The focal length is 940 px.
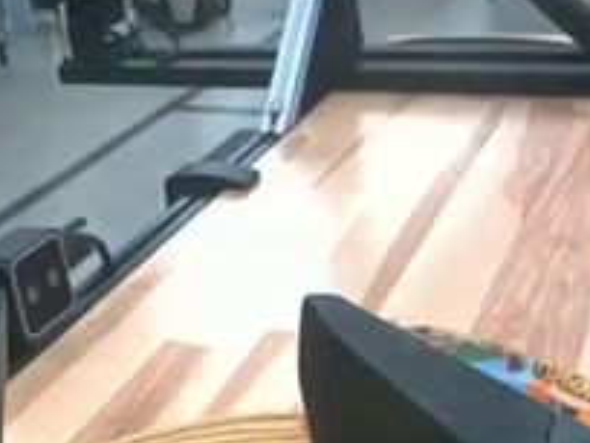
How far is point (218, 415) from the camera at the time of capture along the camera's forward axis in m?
0.41

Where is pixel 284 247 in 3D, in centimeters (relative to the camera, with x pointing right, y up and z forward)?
(-0.8, -1.5, 56.2)

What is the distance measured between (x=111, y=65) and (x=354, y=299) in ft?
1.67

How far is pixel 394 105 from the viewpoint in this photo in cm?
78.3

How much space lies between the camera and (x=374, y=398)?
0.09m

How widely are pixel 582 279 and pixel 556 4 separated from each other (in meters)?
0.31

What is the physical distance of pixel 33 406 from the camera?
0.42 metres

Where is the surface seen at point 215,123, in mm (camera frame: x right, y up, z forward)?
(-78, 95, 913)

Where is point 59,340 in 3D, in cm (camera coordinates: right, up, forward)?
(-11.9, -6.1, 46.9)

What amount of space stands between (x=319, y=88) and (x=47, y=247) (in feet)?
1.31

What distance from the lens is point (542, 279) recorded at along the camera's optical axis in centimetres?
51.4

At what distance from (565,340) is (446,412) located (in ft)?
1.30

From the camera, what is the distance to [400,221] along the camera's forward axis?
58.4 centimetres

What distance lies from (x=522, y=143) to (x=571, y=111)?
0.07 meters

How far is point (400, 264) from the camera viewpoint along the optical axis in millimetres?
533

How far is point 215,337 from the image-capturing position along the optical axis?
0.47 meters

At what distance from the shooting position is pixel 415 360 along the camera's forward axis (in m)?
0.09
